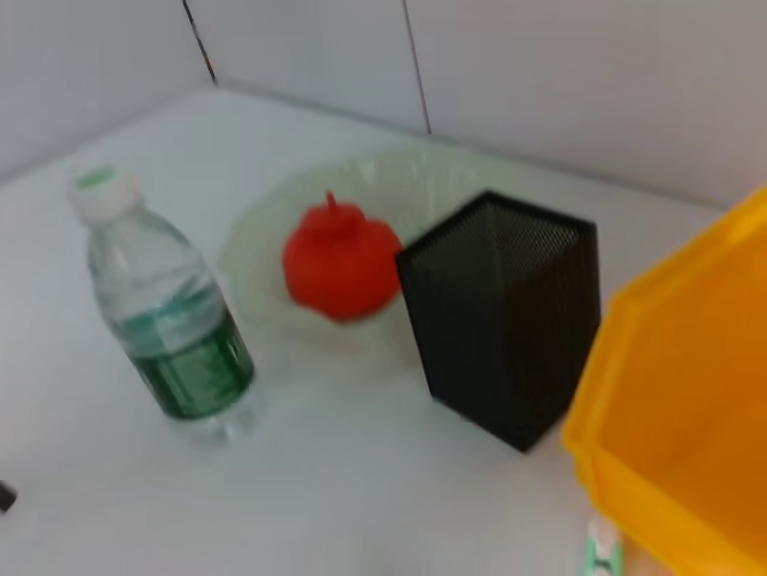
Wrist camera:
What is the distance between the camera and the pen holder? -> ~0.323 m
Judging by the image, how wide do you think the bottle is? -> ~0.060 m
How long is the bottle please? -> ~0.160 m
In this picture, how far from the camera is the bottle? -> ~0.385 m
